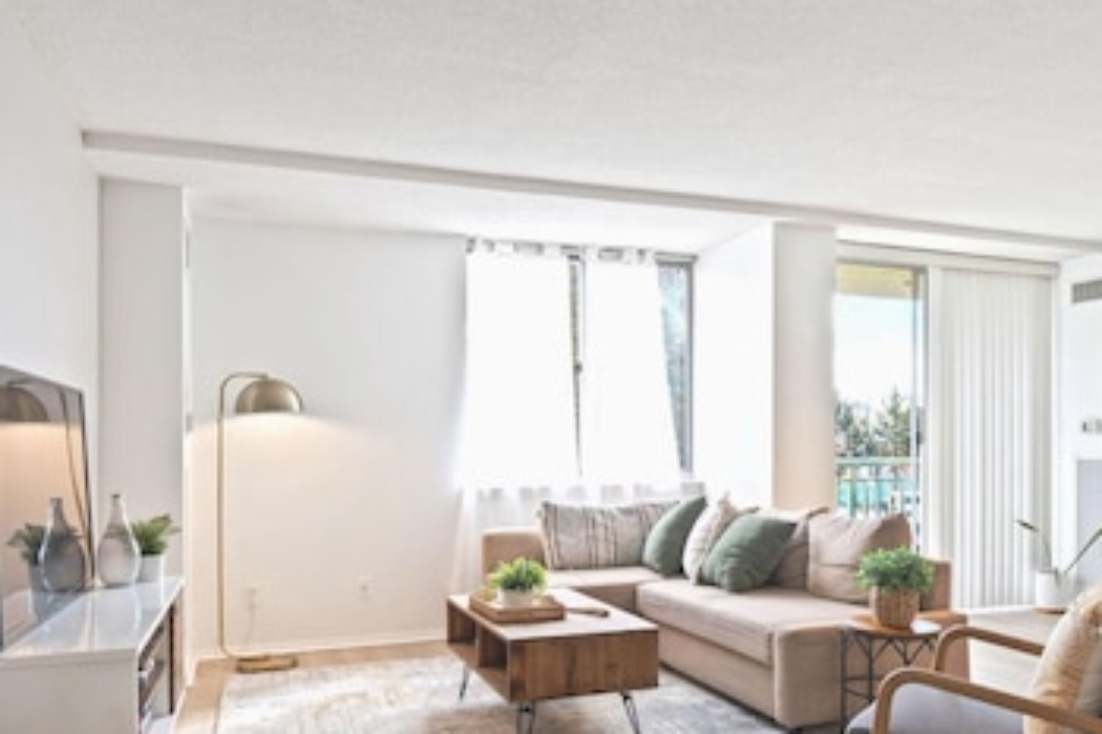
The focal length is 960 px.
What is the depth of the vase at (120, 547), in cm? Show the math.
Edge pixels: (117, 494), (117, 588)
Real size ≈ 31.2 cm
Size in pixels = 588 - 494 = 94 px
Depth = focal length × real size / size in pixels = 960 × 31.2 / 94 = 318.6 cm
